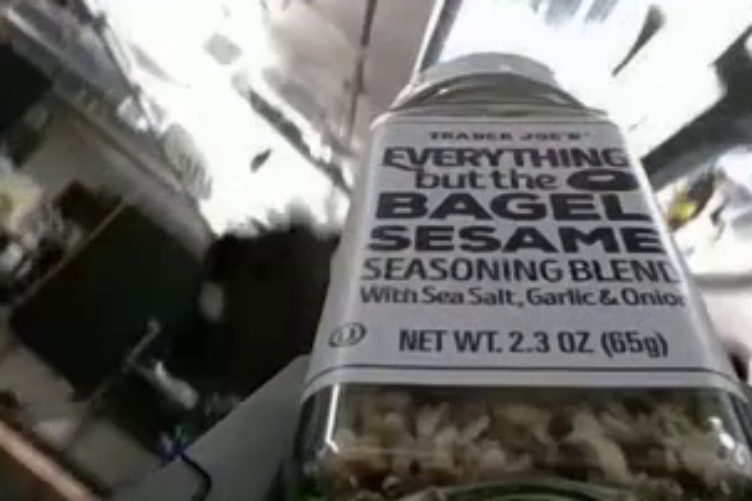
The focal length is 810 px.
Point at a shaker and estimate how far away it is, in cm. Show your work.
Location: (510, 378)
Edges: (306, 375), (733, 375)
Size in the image = 733 − 306 = 427 px
Actual size ≈ 4.2 cm
Depth = focal length × actual size ÷ size in the image = 810 × 4.2 ÷ 427 = 8.0 cm
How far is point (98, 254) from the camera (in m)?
5.19
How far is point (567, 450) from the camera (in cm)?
7.2
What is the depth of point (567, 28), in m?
2.50
